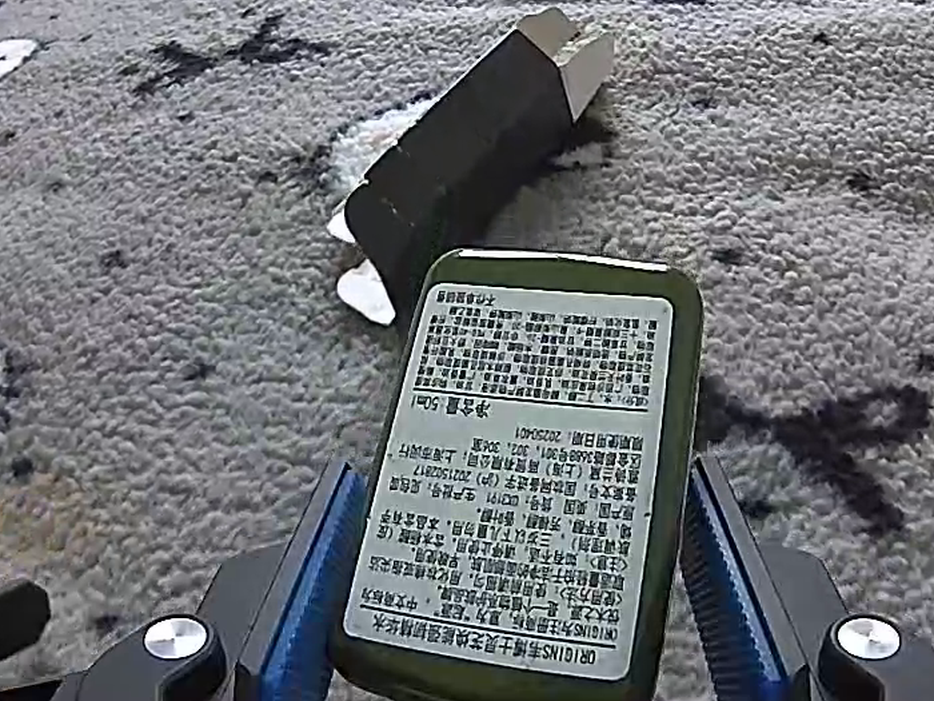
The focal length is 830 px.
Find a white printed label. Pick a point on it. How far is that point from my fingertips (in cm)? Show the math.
Where the fingertips would meet: pixel (519, 510), depth ≈ 12.9 cm
White printed label: pixel (503, 546), depth ≈ 9.6 cm
Forward = object depth - fingertip depth = 9.6 - 12.9 = -3.3 cm
Right of the fingertips ≈ -0.2 cm
Down from the fingertips ≈ -0.5 cm
Straight-line distance = √(forward² + right² + down²) = √((-3.3)² + (-0.2)² + (-0.5)²) = 3.3 cm
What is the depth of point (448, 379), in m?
0.109
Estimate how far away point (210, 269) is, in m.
0.252
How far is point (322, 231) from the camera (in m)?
0.257
